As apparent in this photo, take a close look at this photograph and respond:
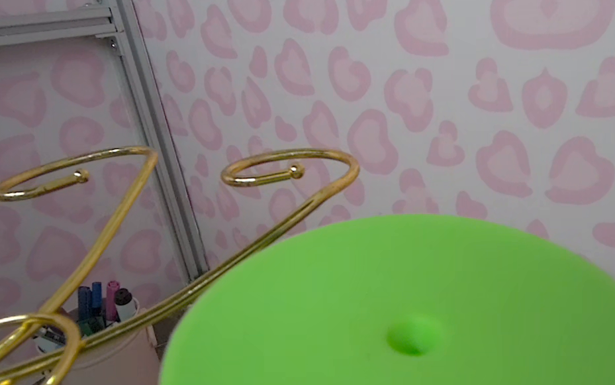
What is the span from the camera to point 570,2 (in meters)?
0.33

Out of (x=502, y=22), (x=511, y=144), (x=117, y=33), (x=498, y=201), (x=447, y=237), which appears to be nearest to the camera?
(x=447, y=237)

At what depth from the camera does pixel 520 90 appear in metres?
0.38

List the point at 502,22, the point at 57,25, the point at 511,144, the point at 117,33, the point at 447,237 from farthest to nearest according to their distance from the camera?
the point at 117,33 → the point at 57,25 → the point at 511,144 → the point at 502,22 → the point at 447,237

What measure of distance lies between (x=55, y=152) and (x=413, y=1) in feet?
1.75

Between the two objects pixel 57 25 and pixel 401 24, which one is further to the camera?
pixel 57 25

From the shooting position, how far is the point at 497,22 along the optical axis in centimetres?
37.5

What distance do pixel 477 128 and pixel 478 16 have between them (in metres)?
0.10

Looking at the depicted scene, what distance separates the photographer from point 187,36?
2.184 ft

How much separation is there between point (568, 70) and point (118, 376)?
525 mm

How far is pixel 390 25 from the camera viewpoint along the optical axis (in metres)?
0.45

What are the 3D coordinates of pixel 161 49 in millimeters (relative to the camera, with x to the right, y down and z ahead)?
(-199, -192, 714)

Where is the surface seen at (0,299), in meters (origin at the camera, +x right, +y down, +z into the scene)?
(-0.387, 0.133, 0.688)

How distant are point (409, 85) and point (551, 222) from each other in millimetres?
195

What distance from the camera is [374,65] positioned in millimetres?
479

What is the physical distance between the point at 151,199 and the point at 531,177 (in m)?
0.62

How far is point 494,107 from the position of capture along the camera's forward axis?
0.40 meters

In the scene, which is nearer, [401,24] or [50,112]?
[401,24]

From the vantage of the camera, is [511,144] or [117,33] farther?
[117,33]

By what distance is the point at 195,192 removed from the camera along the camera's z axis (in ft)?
2.62

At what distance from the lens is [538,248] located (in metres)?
0.08

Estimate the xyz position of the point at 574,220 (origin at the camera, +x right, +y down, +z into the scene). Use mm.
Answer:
(254, 25, 379)

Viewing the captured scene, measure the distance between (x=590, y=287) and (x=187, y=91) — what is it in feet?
2.28
